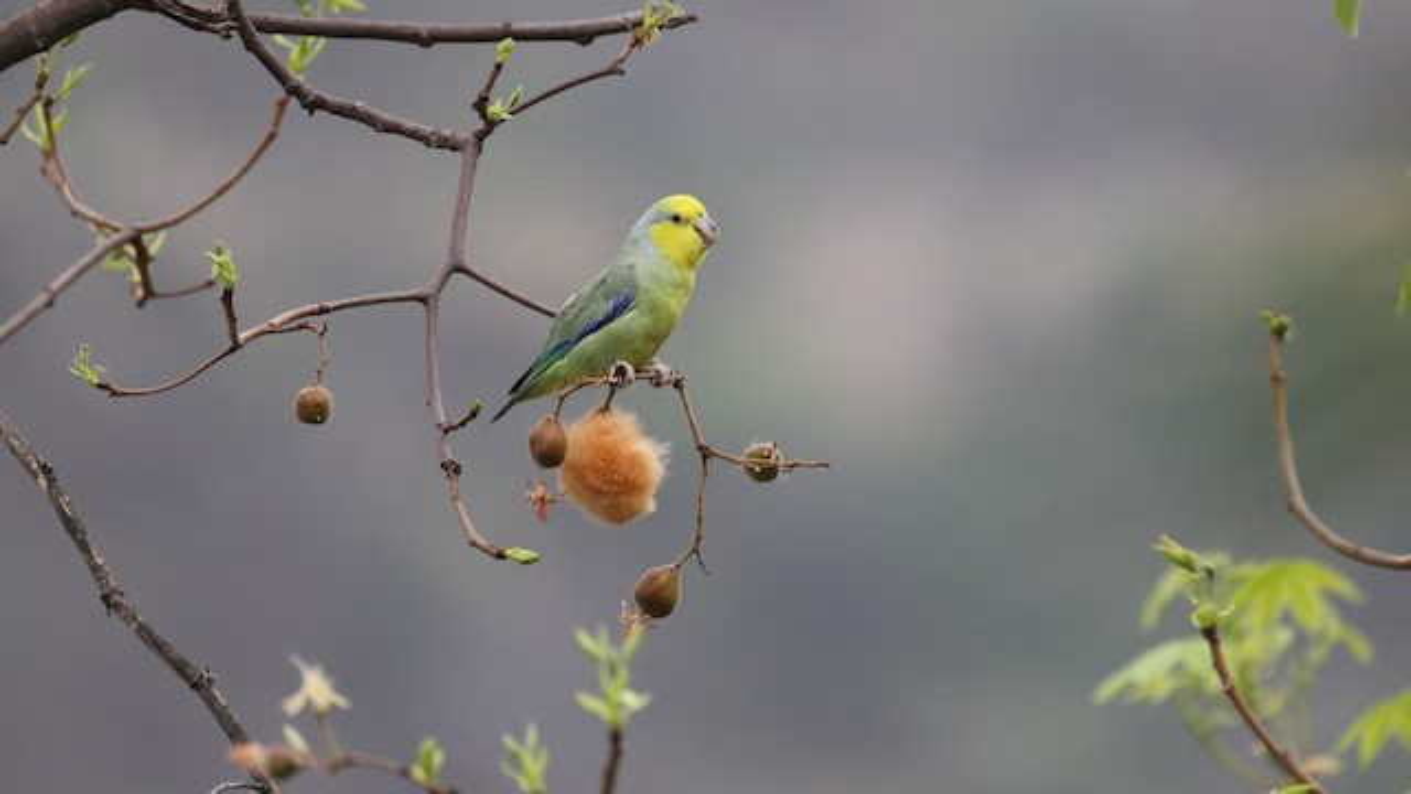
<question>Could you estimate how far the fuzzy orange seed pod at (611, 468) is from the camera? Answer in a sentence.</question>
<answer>The fuzzy orange seed pod at (611, 468) appears at a camera distance of 3.8 feet.</answer>
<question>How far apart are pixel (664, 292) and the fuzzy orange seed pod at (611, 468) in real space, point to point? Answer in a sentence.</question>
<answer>Between pixel (664, 292) and the fuzzy orange seed pod at (611, 468), the distance is 0.6 feet.</answer>
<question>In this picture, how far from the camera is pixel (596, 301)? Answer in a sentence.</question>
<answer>The image puts pixel (596, 301) at a depth of 4.3 feet.</answer>
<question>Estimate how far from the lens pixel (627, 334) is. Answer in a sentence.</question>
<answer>The image puts pixel (627, 334) at a depth of 4.3 feet.</answer>
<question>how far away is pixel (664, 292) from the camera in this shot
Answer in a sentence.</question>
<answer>From where the picture was taken, pixel (664, 292) is about 4.4 feet away.</answer>
